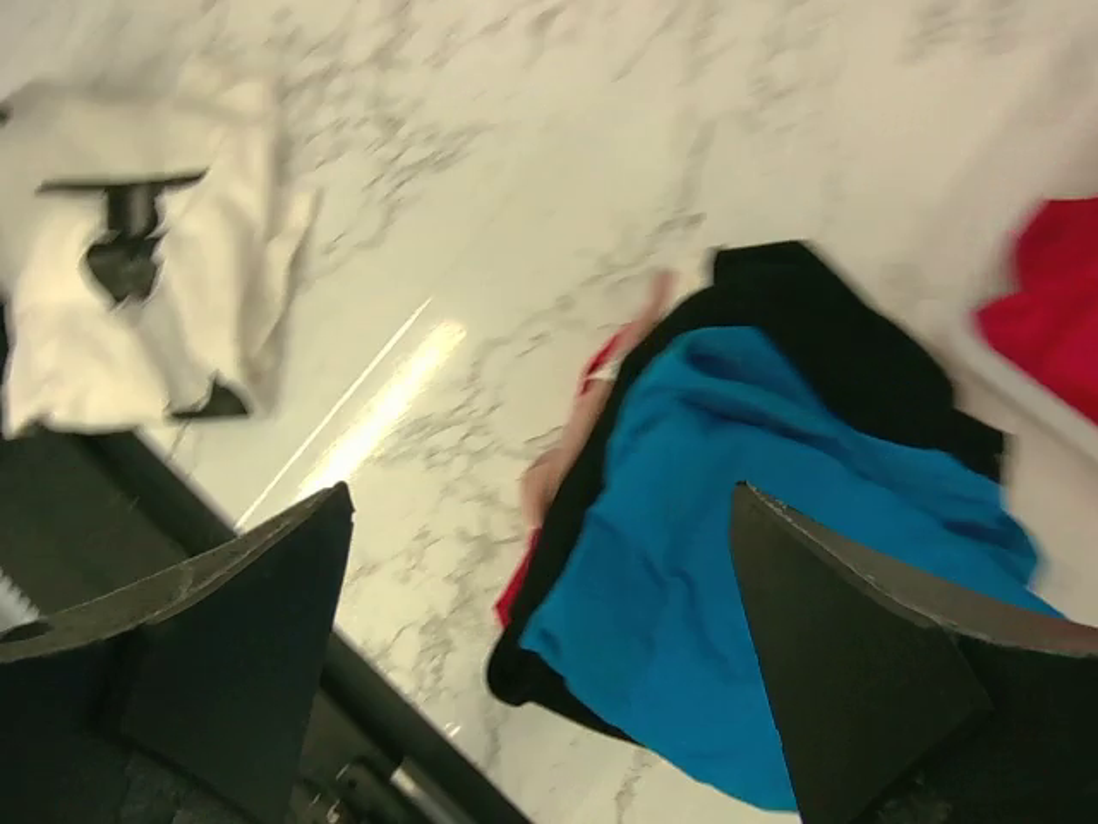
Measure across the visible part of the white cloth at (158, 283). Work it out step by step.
Actual span ≈ 24.4 cm
Edge pixels: (154, 97), (161, 420)
Apparent span = √((161 − 154)² + (420 − 97)²) = 323 px
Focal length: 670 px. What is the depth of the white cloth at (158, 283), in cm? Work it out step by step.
Distance = focal length × actual span ÷ apparent span = 670 × 24.4 ÷ 323 = 50.6 cm
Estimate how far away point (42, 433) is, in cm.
51.0
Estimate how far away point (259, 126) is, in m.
0.49
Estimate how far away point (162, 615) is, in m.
0.08
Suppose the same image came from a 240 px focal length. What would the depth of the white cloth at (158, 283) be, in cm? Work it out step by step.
Distance = focal length × actual span ÷ apparent span = 240 × 24.4 ÷ 323 = 18.1 cm
